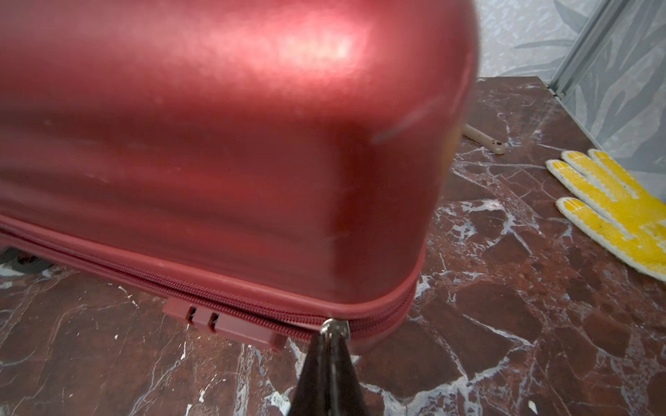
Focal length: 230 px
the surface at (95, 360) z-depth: 23.2 centimeters
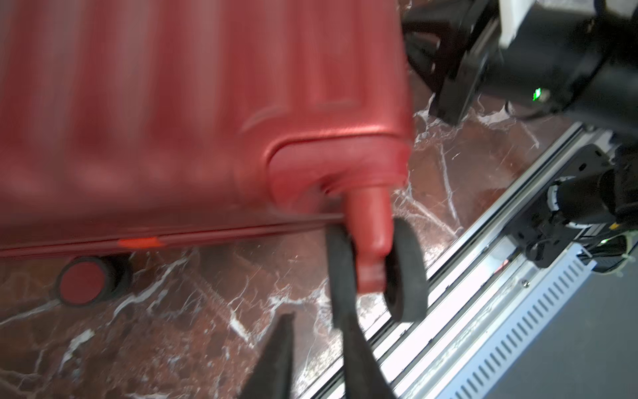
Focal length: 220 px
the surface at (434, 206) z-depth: 33.5 centimeters
